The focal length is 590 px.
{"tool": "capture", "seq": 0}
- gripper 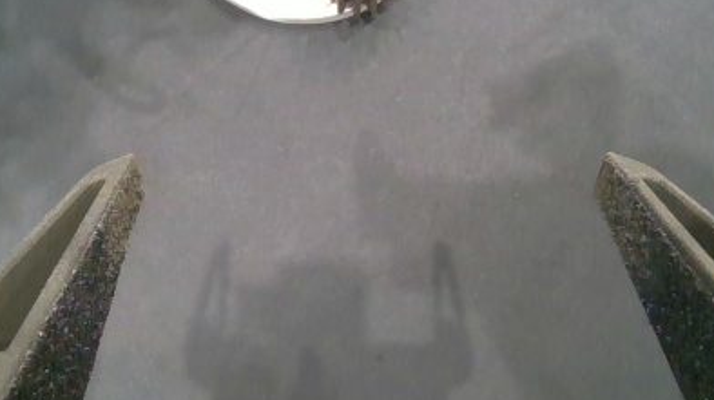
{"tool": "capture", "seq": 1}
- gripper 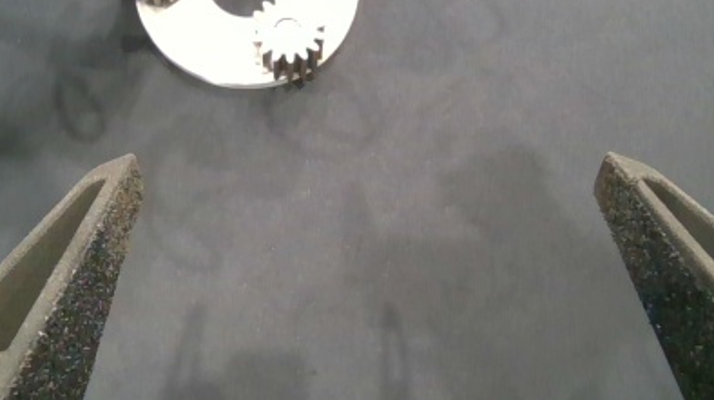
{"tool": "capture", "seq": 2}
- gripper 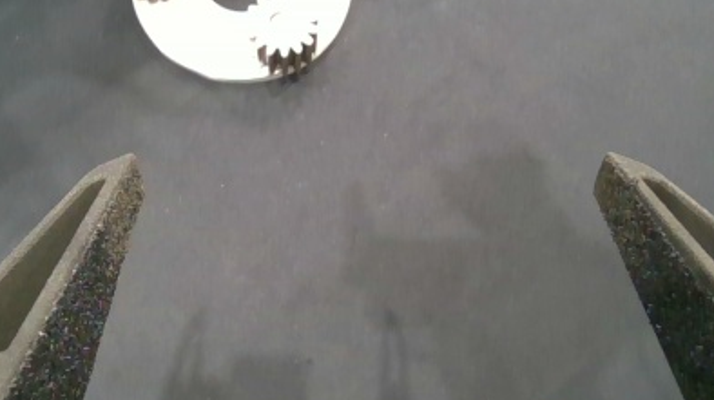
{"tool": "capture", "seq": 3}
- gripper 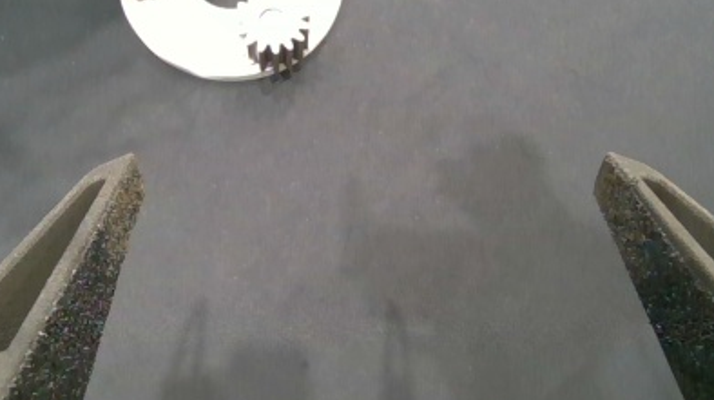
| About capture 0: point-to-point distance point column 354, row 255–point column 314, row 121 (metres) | 0.069 |
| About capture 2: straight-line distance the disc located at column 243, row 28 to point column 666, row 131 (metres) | 0.269 |
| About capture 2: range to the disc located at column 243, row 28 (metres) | 0.354 |
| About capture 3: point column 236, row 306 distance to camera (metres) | 0.318 |
